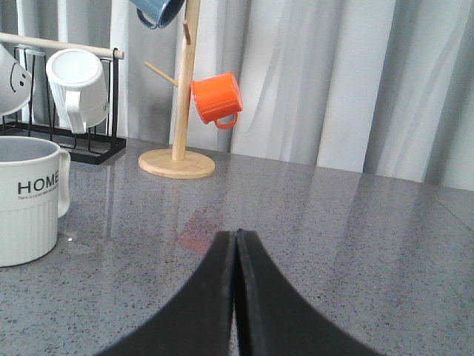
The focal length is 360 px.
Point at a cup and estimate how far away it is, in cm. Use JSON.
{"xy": [33, 163], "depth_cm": 30.3}
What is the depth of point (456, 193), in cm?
72.6
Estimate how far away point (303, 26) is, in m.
0.688
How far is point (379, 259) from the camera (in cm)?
42.7
